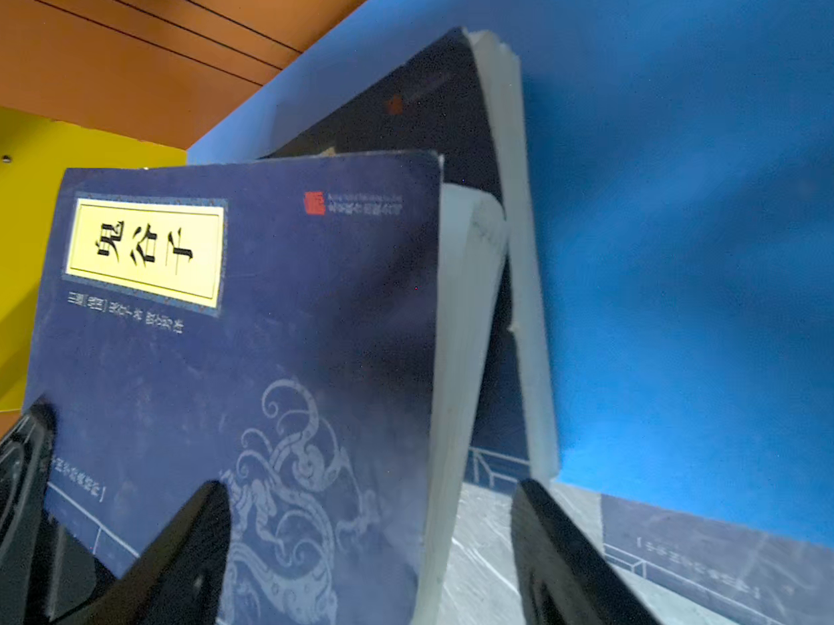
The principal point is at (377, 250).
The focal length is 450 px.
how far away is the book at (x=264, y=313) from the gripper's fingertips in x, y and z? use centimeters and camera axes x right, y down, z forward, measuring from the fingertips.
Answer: -2.7, -3.3, 3.0
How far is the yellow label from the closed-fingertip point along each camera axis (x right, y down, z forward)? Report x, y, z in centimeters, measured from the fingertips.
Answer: -8.0, -5.0, 6.5
